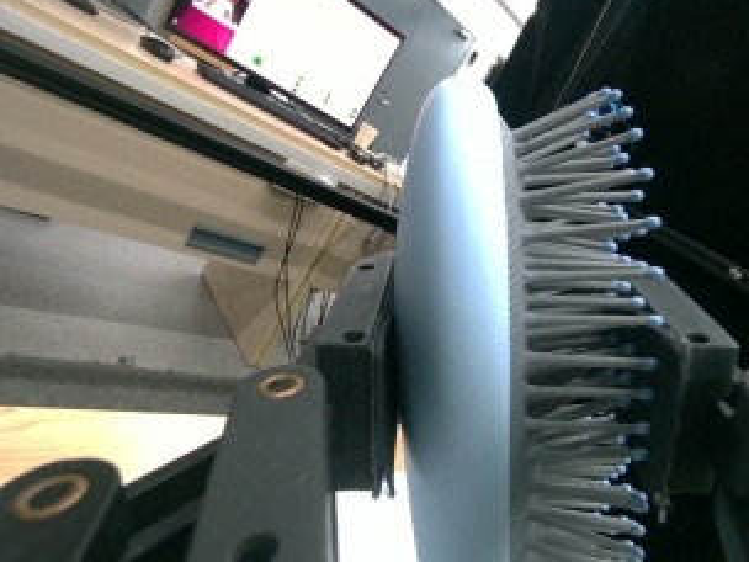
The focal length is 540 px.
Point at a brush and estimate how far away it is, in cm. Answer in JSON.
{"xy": [521, 309], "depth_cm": 8.5}
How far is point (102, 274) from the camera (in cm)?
170.9
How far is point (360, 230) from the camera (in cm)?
167.7
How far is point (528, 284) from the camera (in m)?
0.090
